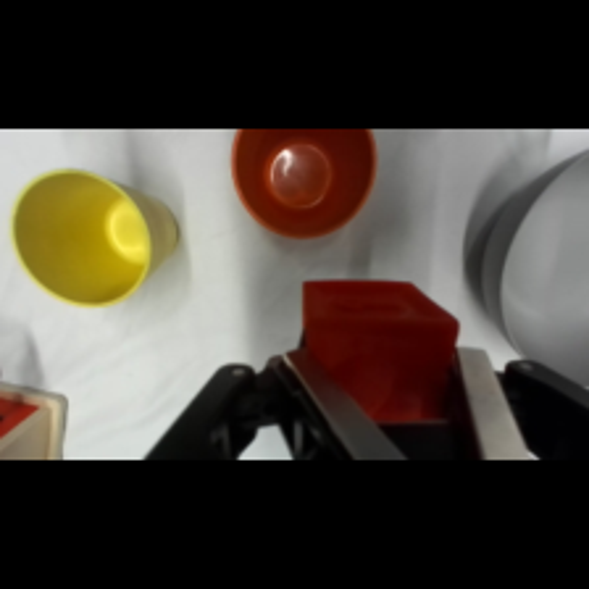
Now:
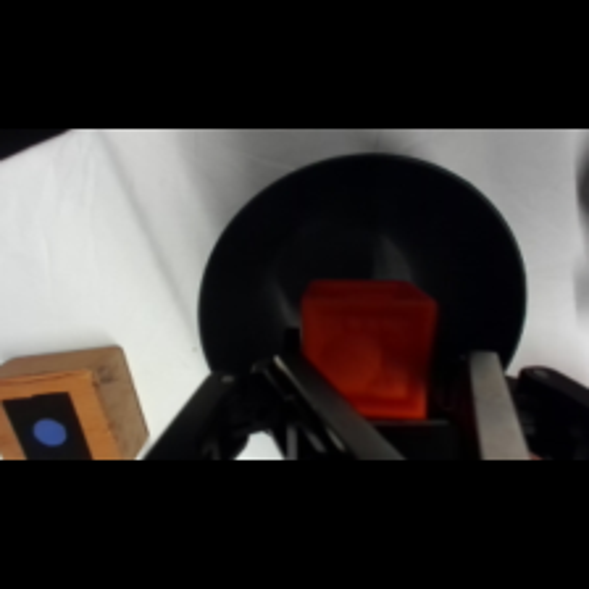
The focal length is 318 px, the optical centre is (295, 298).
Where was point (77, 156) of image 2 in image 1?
out of view
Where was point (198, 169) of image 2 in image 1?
out of view
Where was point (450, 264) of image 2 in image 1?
out of view
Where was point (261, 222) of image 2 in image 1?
out of view
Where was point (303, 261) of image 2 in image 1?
out of view
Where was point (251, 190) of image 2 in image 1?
out of view
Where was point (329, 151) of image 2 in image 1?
out of view
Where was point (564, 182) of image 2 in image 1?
out of view
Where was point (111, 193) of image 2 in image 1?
out of view
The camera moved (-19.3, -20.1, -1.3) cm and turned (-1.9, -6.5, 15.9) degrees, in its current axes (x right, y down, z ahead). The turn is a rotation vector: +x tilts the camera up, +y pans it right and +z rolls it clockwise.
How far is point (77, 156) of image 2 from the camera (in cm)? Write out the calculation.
Same point in image 1: out of view, so can't triangulate
Depth by eye ≈ 20.6 cm
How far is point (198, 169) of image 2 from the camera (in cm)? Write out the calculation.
Same point in image 1: out of view, so can't triangulate
Depth by eye ≈ 20.7 cm
